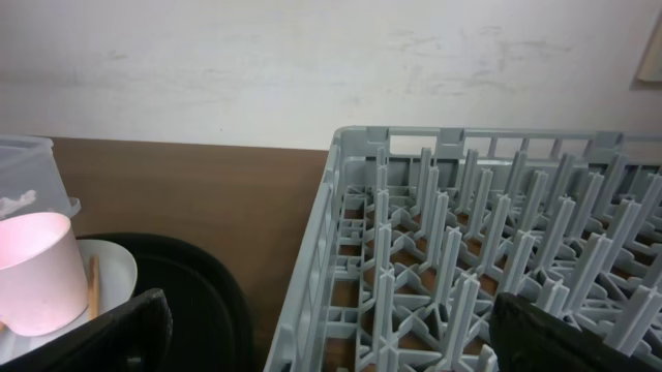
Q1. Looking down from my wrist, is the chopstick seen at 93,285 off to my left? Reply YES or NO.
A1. YES.

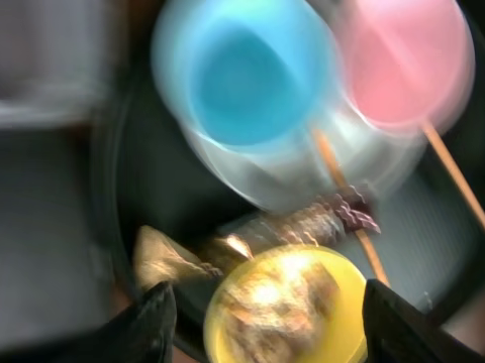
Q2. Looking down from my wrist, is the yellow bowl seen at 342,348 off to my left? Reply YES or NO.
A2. NO.

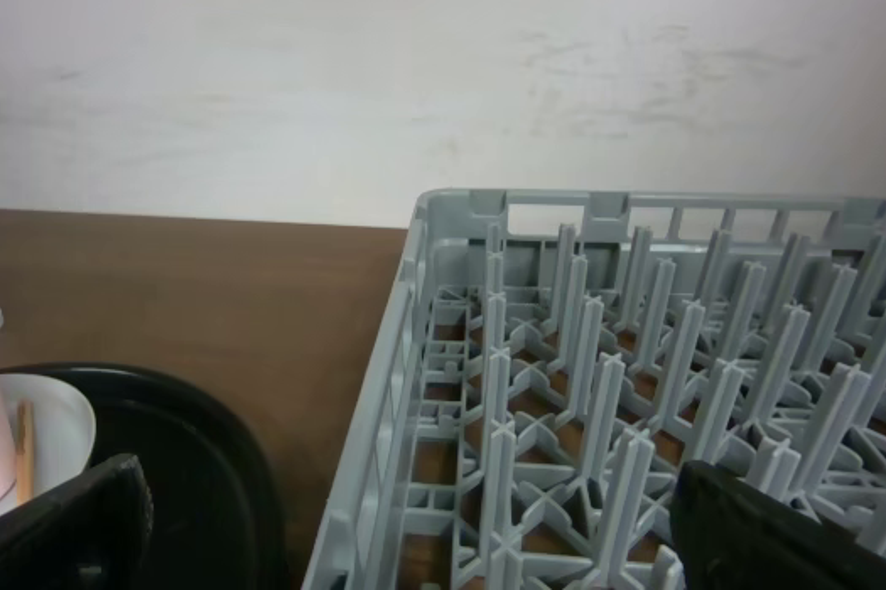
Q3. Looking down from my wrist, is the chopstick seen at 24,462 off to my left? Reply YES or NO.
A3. YES.

